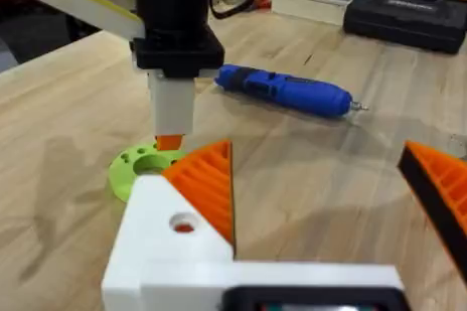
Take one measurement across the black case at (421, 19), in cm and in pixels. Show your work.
Physical span ≈ 22.7 cm
Edges: (348, 5), (466, 29)
Span in pixels = sqrt((466 - 348)^2 + (29 - 5)^2) = 120 px
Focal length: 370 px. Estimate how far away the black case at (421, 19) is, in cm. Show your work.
Depth = focal length * physical span / span in pixels = 370 * 22.7 / 120 = 70.0 cm
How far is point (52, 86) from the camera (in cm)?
56.9
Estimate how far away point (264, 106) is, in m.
0.539
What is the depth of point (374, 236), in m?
0.352
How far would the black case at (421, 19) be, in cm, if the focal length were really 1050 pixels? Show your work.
Depth = focal length * physical span / span in pixels = 1050 * 22.7 / 120 = 198.6 cm
